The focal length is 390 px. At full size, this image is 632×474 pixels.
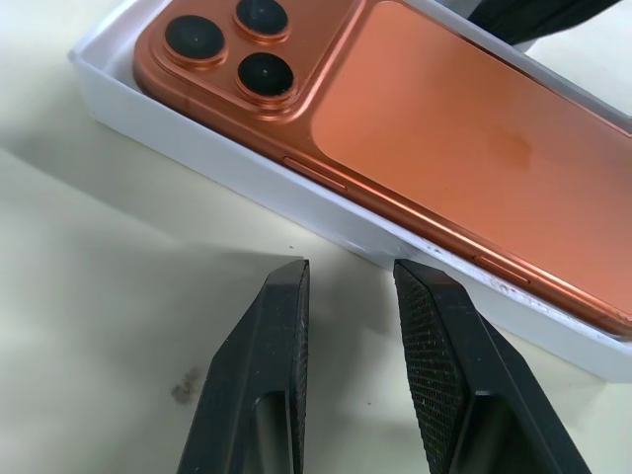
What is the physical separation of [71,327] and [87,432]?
0.073 feet

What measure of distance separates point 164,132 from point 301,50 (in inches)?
1.67

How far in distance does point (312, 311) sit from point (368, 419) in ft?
0.095

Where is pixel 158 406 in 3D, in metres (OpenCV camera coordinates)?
(-0.034, 0.037, 0.084)

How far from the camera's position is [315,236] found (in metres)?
0.108

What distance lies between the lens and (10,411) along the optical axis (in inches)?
3.04

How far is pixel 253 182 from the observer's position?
4.04 inches

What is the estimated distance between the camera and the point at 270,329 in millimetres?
68

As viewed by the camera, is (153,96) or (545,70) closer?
(153,96)

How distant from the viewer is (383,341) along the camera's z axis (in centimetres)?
10.0

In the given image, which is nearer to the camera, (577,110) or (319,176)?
(319,176)

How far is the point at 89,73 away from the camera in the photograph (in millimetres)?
91

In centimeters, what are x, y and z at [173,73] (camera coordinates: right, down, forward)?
(-3.3, -3.9, 9.0)

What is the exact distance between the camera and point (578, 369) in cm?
11.2

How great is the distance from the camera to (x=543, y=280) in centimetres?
9.8

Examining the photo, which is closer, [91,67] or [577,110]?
[91,67]

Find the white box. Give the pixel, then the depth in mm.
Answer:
[247, 177], 102 mm

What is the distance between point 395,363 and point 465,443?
37 mm
